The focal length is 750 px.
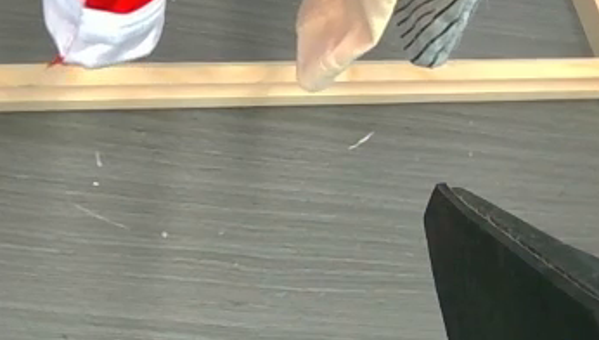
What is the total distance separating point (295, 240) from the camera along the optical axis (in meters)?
0.503

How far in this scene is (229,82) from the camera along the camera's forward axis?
0.497m

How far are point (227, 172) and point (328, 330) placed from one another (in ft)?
0.398

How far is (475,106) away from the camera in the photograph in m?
0.589

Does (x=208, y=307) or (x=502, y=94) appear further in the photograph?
(x=502, y=94)

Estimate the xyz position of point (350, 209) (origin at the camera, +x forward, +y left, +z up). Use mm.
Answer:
(523, -33, -26)

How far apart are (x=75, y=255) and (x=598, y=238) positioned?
368mm

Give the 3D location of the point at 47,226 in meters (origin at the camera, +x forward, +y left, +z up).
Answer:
(0.461, 0.159, -0.036)

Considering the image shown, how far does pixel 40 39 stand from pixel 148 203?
146 millimetres

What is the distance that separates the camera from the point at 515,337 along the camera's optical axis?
112mm

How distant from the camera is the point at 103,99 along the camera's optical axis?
0.483 meters

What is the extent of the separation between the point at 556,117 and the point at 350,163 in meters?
0.180

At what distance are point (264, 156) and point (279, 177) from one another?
0.72 inches

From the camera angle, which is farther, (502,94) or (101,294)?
(502,94)

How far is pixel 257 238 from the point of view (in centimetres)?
49.6

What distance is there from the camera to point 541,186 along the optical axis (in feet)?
1.881

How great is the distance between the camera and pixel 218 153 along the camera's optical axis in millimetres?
514

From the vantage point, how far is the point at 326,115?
551 mm

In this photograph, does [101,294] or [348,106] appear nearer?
[101,294]

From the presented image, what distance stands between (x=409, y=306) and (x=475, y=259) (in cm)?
38.8

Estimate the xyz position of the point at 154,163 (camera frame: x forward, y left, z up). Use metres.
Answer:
(0.498, 0.098, 0.004)
